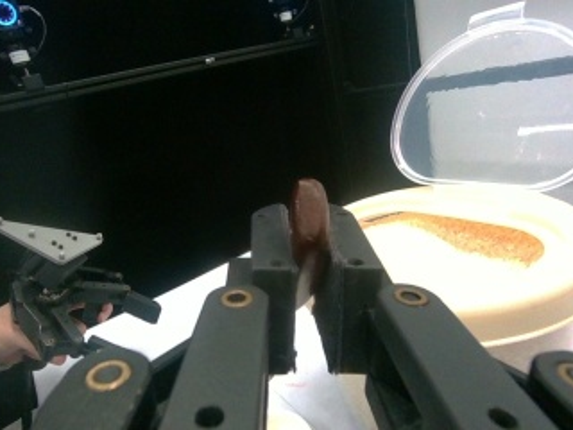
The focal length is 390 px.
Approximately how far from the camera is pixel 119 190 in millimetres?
1155

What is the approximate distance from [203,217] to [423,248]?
112.5 centimetres

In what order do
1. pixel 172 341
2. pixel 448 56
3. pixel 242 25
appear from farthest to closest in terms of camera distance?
1. pixel 242 25
2. pixel 172 341
3. pixel 448 56

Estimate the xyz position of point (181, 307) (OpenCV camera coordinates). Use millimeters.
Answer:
(-152, 133, 554)

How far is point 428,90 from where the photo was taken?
355 millimetres

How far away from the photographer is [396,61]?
1488 millimetres

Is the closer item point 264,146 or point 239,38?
point 239,38

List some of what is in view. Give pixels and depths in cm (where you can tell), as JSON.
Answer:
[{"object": "tub", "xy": [504, 269]}, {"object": "spoon", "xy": [308, 215], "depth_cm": 9.1}]

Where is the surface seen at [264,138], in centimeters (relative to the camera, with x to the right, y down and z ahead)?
(-8.6, -28.6, 146.0)

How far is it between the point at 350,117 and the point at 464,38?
51.05 inches

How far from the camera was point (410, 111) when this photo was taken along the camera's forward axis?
0.369 m

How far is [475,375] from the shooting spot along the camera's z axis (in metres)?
0.054

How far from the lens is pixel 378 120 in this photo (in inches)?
61.05

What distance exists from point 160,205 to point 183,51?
49.6cm

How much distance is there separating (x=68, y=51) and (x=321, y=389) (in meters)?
1.084

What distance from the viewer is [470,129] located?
32.8 cm

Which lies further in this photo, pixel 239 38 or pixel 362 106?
pixel 362 106

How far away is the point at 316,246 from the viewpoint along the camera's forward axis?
8.9 cm
